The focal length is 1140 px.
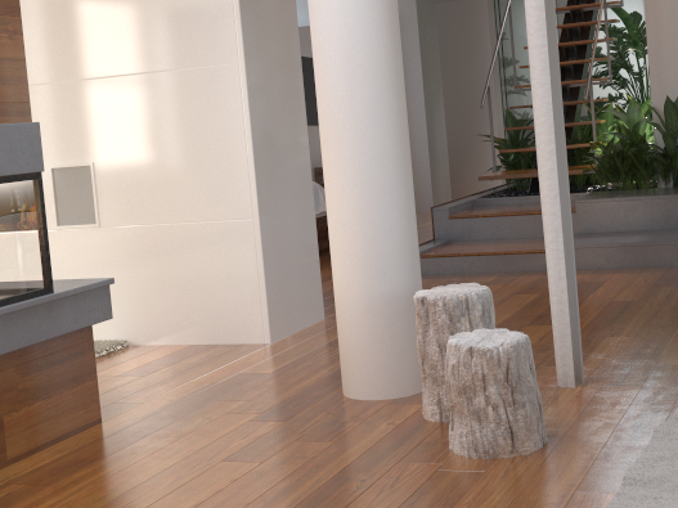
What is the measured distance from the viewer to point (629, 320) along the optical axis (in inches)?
202

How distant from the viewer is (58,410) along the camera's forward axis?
405 centimetres

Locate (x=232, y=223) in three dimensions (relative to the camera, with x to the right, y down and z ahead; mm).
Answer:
(-501, -149, 5455)

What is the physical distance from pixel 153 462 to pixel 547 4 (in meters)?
2.04

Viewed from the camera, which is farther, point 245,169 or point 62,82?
point 62,82

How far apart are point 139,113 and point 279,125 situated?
0.67 m

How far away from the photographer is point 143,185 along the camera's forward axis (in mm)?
5630

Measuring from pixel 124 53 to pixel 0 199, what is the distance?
6.33 ft

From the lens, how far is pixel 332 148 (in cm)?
412

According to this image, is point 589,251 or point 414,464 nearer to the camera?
point 414,464

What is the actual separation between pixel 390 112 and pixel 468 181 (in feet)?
29.6

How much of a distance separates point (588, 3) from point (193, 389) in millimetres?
6509

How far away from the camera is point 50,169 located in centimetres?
583

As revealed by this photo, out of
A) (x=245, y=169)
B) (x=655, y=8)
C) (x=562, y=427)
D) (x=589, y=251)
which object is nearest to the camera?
(x=562, y=427)

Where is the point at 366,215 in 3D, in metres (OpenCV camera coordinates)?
(0.10, -0.14, 4.09)

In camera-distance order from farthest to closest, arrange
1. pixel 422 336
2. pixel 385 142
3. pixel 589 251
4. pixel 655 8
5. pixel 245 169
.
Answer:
pixel 655 8
pixel 589 251
pixel 245 169
pixel 385 142
pixel 422 336

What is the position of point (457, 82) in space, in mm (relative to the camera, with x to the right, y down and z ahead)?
(1349, -1953, 12885)

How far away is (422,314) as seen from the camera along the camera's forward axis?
3.79m

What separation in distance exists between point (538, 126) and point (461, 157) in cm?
909

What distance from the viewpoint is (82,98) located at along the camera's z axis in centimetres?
570

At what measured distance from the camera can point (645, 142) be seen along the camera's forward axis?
777 cm

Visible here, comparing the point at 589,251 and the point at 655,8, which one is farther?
the point at 655,8

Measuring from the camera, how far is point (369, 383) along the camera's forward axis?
4171 millimetres
